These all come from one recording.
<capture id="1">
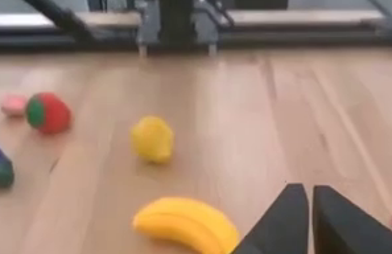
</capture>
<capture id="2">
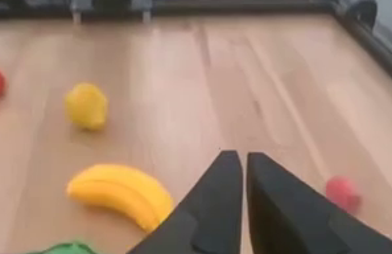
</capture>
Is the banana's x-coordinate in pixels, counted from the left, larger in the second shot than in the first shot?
No

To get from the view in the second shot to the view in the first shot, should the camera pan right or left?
Left

